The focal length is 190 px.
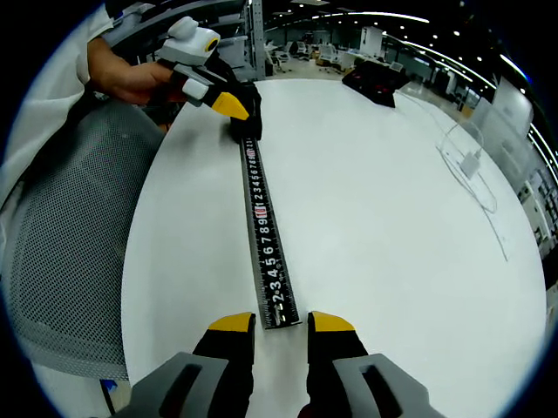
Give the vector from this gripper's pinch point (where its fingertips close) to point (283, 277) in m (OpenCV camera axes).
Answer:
(-0.002, -0.020, 0.006)

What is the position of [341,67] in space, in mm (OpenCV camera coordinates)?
(1229, -3146, 2652)

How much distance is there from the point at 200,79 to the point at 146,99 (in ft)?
0.385

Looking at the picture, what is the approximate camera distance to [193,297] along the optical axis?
0.450 ft

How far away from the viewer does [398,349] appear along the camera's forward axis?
0.358ft

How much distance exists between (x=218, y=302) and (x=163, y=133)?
0.379 meters

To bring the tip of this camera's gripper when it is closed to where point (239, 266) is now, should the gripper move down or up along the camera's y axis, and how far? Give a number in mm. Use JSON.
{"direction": "up", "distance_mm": 23}

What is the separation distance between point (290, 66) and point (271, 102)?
4.000 meters

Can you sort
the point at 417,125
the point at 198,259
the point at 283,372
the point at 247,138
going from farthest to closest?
the point at 417,125 → the point at 247,138 → the point at 198,259 → the point at 283,372

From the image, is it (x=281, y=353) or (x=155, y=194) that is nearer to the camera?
(x=281, y=353)

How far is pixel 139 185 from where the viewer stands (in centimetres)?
24.2

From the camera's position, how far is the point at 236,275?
0.489 ft

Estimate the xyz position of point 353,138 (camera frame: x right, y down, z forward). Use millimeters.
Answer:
(114, -130, 256)

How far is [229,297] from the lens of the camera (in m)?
0.139

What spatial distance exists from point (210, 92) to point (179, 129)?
190 millimetres

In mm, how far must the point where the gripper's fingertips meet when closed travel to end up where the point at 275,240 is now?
53

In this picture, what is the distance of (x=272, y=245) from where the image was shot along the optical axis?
148mm

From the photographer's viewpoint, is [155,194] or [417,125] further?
[417,125]

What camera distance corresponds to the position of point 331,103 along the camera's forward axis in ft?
1.090

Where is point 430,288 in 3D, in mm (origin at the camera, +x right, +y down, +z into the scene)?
(155, 71, 136)

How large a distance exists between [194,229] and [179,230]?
0.019 meters

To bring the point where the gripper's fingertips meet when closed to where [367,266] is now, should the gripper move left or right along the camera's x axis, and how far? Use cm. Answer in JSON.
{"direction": "right", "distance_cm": 7.5}

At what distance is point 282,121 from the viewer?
0.907ft

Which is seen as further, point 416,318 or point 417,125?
point 417,125

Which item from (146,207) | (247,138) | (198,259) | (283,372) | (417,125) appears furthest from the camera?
(417,125)

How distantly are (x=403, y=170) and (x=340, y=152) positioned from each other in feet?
0.331

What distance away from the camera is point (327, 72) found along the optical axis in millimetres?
2703
